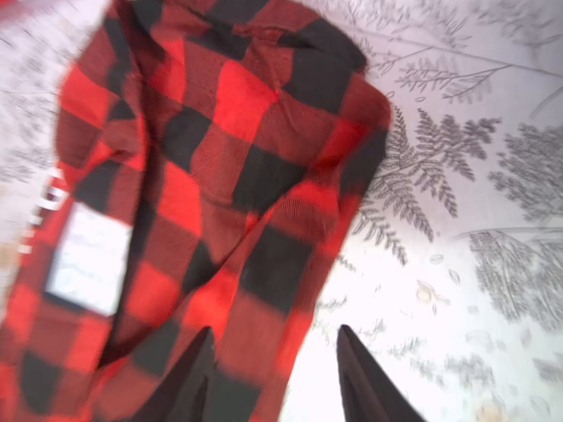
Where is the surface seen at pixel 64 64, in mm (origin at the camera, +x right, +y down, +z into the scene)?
(-216, -137, 230)

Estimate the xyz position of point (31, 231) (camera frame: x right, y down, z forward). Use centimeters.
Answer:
(-25.9, 2.0, 24.3)

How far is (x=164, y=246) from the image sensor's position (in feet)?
0.56

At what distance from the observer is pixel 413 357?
0.475 feet

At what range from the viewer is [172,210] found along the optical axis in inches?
6.68

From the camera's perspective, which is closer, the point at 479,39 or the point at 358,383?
the point at 358,383

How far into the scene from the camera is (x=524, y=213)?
0.13 m

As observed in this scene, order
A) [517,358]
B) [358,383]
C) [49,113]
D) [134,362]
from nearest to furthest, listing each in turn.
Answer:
[358,383], [517,358], [134,362], [49,113]

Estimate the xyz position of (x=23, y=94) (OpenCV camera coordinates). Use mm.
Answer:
(-279, -118, 249)

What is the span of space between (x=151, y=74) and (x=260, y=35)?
0.284 ft

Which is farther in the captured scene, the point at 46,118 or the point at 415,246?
the point at 46,118

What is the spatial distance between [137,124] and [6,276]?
9.78 inches

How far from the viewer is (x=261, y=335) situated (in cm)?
14.9

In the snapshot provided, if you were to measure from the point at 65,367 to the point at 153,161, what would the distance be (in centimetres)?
16.4

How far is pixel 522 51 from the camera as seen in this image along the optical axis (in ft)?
0.42

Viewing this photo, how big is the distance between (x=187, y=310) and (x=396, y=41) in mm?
207

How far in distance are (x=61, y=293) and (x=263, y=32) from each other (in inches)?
9.17

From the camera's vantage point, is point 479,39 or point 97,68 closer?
point 479,39

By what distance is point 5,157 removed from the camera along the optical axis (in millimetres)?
257

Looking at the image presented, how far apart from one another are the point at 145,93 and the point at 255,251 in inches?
5.41

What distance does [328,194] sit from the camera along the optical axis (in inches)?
5.60

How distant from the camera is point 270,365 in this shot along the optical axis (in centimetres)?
15.3

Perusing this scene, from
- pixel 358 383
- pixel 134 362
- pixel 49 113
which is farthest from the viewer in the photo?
pixel 49 113
